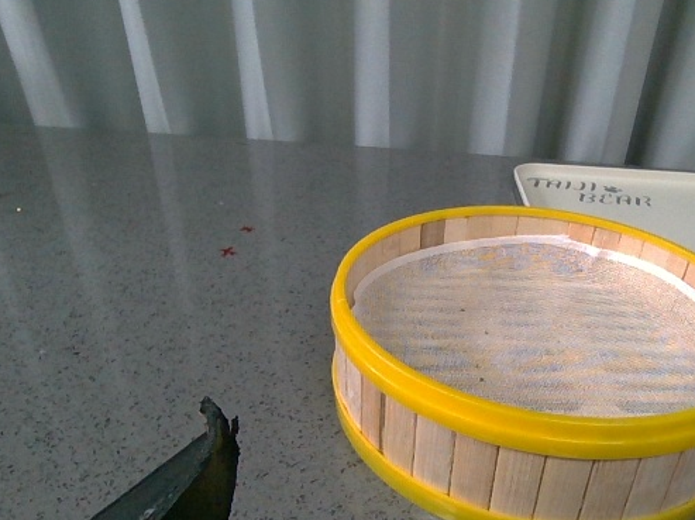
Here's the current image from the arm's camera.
Question: Looking at this frame, how far are the fingertips from the steamer basket at pixel (511, 472) (centimeters)?
Answer: 12.2

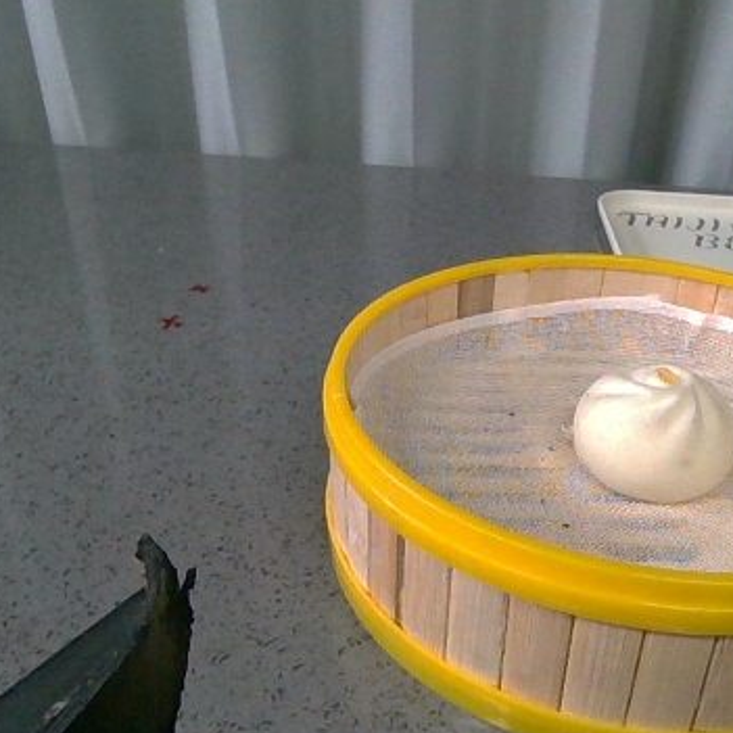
Question: Looking at this frame, how far are the fingertips from the steamer basket at pixel (592, 656) (centimeters)?
Answer: 12.0

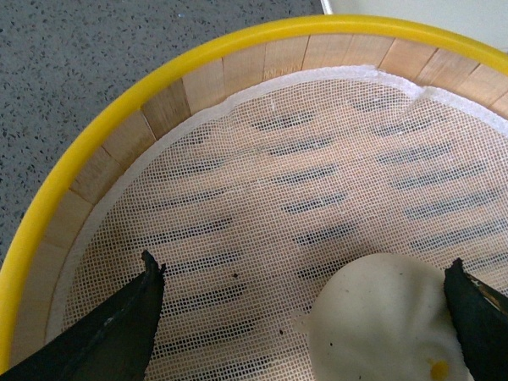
Question: Looking at this frame, how far are the fingertips from the steamer basket at pixel (426, 55) (centimeters)?
Answer: 10.4

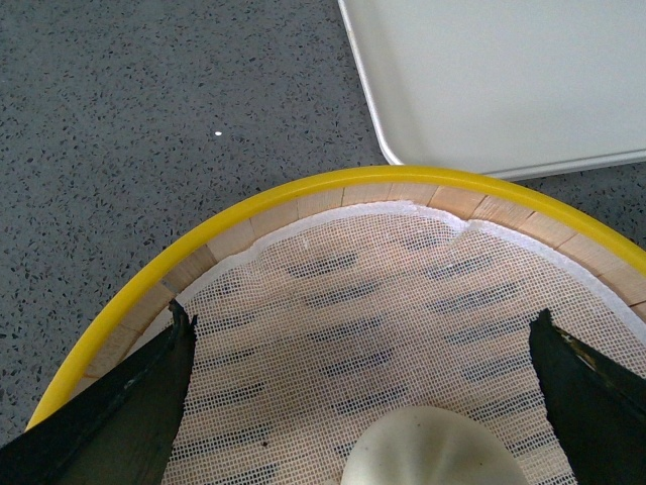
Question: Looking at this frame, how far are the fingertips from the steamer basket at pixel (613, 260) (centimeters)?
Answer: 10.0

